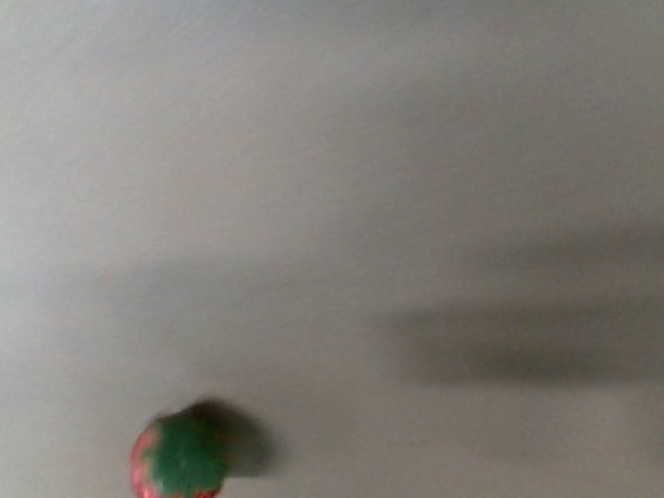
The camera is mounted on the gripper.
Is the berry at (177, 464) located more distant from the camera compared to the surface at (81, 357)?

no

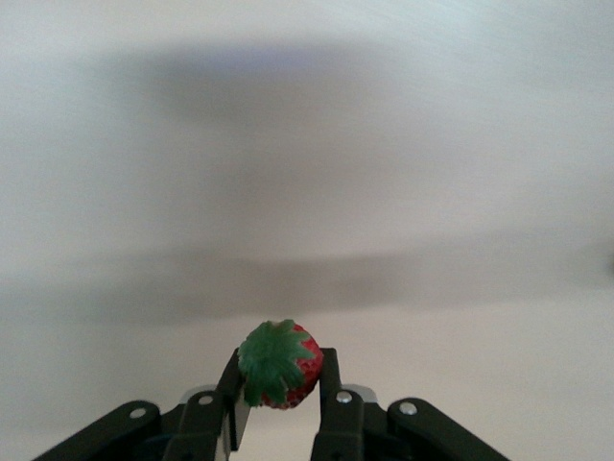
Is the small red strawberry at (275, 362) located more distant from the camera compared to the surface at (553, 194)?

no

